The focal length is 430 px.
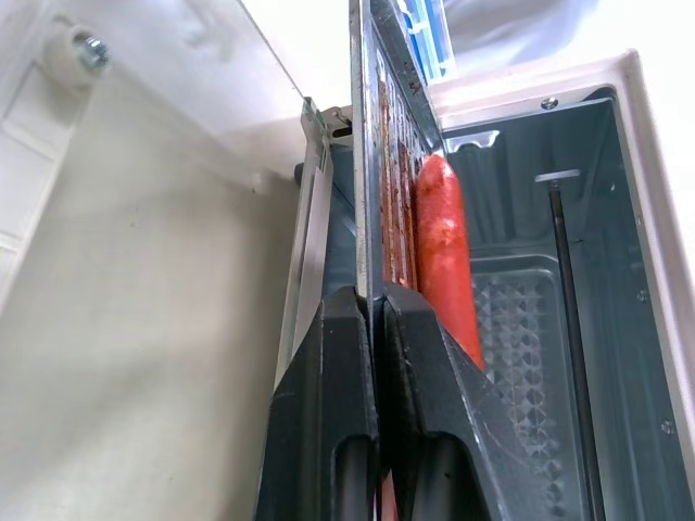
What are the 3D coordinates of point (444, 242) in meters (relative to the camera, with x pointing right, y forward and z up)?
(0.035, 0.144, 0.006)

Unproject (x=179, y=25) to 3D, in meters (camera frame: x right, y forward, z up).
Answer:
(-0.088, 0.232, 0.128)

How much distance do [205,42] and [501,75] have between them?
168 mm

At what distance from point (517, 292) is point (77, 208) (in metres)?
0.264

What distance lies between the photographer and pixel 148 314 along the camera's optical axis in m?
0.192

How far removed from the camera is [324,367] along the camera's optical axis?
6.4 centimetres

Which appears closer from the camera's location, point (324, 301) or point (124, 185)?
point (324, 301)

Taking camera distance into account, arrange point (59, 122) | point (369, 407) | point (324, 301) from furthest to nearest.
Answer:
point (59, 122)
point (324, 301)
point (369, 407)

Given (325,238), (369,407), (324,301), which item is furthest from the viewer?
(325,238)

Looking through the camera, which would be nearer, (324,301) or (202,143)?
(324,301)

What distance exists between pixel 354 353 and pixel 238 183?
21.7 centimetres

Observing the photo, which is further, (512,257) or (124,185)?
(512,257)

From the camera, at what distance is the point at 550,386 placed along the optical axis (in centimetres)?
26.5

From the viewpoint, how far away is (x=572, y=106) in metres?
0.199

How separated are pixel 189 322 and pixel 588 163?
8.78 inches

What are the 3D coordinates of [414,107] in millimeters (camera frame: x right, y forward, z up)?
(30, 177, 63)

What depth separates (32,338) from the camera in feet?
0.474

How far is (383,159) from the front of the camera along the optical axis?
120 millimetres

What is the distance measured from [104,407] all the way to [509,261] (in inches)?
10.23

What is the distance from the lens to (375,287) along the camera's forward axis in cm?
8.6

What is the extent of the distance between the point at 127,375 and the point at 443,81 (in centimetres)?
20.9

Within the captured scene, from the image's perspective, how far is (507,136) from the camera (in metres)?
0.222

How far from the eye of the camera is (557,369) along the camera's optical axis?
0.265 meters
